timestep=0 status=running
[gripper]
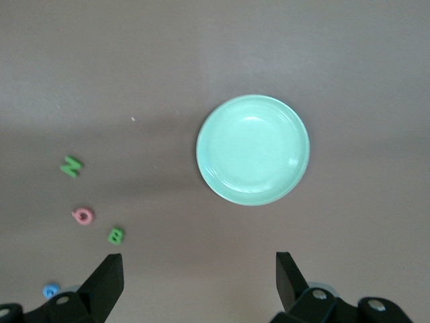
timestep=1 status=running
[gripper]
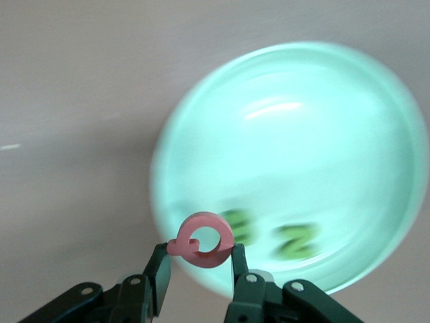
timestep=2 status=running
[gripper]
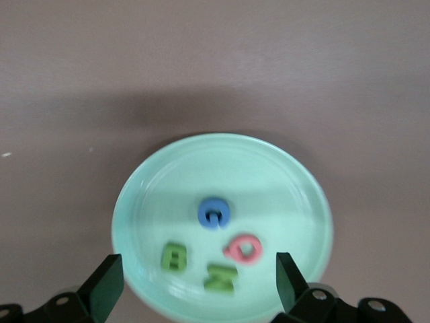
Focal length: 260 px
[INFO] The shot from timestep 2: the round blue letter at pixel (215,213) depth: 250 mm
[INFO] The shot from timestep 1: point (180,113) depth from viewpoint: 198 mm
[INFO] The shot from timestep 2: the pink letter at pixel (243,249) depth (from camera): 263 mm
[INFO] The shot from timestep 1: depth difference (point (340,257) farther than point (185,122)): 33 mm
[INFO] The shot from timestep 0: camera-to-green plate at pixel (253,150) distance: 479 mm
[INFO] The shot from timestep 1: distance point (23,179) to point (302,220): 230 mm
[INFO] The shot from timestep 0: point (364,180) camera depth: 497 mm
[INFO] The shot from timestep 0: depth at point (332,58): 443 mm
